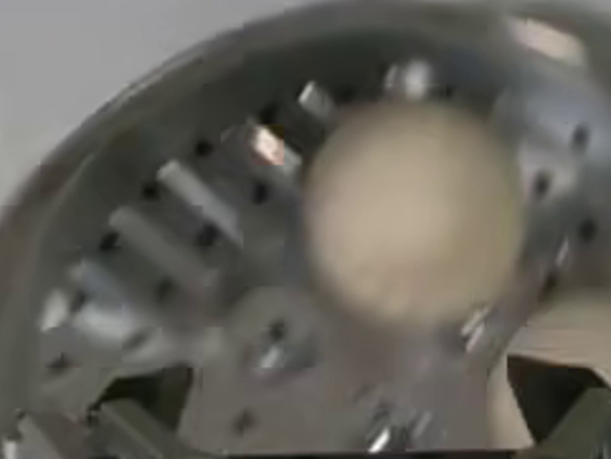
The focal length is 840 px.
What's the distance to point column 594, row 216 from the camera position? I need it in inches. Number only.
12.1
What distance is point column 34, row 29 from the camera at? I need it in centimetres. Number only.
41.6
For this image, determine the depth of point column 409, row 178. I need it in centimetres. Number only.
25.5
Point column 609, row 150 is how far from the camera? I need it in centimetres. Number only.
30.3
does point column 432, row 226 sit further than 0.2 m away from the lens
yes
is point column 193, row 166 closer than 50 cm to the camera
yes
